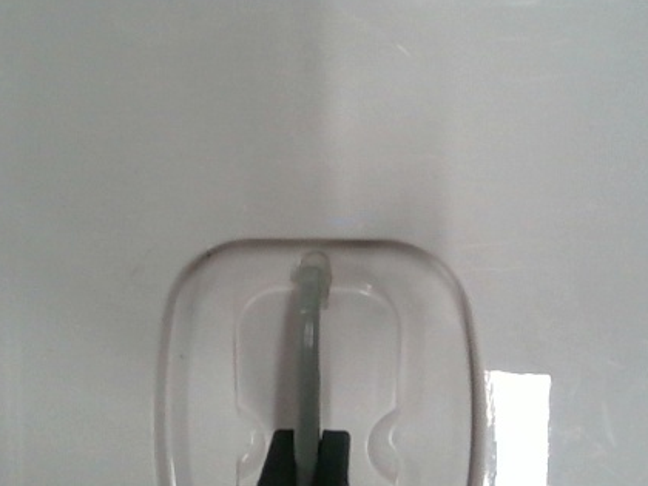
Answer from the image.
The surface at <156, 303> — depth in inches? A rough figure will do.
10 inches
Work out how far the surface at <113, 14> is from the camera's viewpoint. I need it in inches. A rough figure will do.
9 inches
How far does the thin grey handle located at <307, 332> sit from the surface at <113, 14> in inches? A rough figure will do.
5 inches
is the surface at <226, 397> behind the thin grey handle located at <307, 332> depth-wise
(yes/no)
yes
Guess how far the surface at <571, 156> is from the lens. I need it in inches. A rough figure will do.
9 inches
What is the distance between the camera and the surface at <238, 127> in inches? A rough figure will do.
9 inches
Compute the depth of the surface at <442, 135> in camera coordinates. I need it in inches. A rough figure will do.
9 inches
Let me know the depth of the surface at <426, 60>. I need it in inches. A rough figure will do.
9 inches
